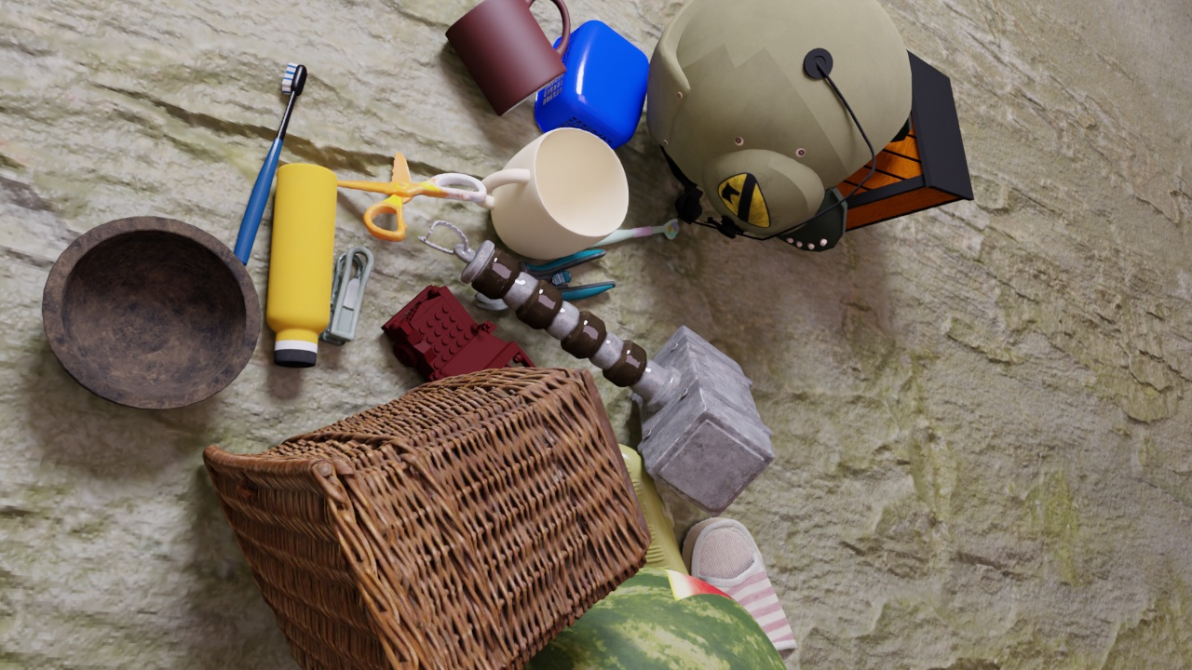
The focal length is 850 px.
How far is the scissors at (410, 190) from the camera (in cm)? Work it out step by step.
Edges: (368, 232), (481, 181)
True span across the view ≈ 9.5 cm
Apparent span = √((481 − 368)² + (232 − 181)²) = 124 px
Depth = focal length × true span ÷ apparent span = 850 × 9.5 ÷ 124 = 65.1 cm
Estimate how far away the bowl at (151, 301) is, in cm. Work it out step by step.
Edges: (42, 312), (260, 312)
True span across the view ≈ 14.0 cm
Apparent span = 260 − 42 = 218 px
Depth = focal length × true span ÷ apparent span = 850 × 14.0 ÷ 218 = 54.6 cm
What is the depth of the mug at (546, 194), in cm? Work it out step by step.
Edges: (482, 182), (627, 182)
True span across the view ≈ 12.2 cm
Apparent span = 627 − 482 = 145 px
Depth = focal length × true span ÷ apparent span = 850 × 12.2 ÷ 145 = 71.5 cm
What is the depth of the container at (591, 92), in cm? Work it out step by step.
Edges: (600, 21), (574, 128)
True span across the view ≈ 10.5 cm
Apparent span = √((600 − 574)² + (128 − 21)²) = 110 px
Depth = focal length × true span ÷ apparent span = 850 × 10.5 ÷ 110 = 81.1 cm
